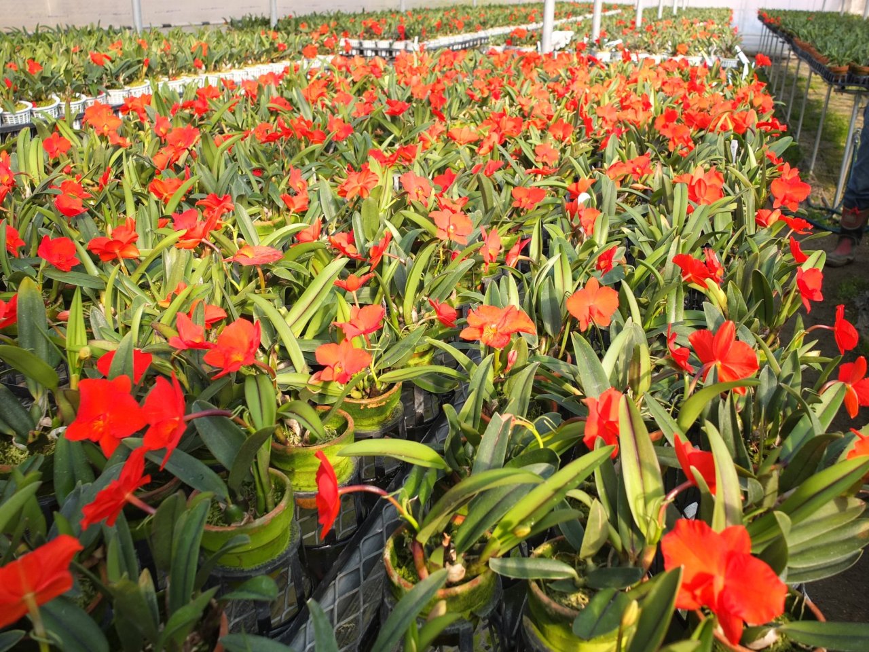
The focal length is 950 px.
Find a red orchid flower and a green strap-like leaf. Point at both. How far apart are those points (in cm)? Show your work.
Red orchid flower: pixel (723, 576), depth ≈ 68.9 cm
Green strap-like leaf: pixel (639, 468), depth ≈ 84.8 cm
Gap in the image plane ≈ 6.1 cm
Depth gap = 84.8 − 68.9 = 15.9 cm
Total distance = √(gap in the image plane² + depth gap²) = √(6.1² + 15.9²) = 17.0 cm
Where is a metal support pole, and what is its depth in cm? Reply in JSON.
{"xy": [847, 151], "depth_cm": 367.4}
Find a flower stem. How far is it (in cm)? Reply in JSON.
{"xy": [382, 496], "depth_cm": 88.8}
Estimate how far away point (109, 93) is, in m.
3.377
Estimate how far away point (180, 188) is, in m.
1.594
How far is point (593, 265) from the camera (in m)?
1.386
